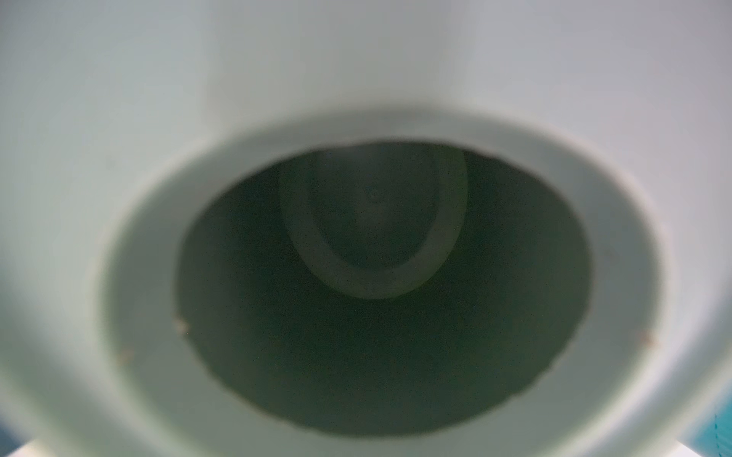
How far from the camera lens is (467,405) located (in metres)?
0.066

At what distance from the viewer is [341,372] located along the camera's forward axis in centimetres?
8.6

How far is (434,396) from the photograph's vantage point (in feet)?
0.245

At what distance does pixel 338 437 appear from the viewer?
6.2 cm
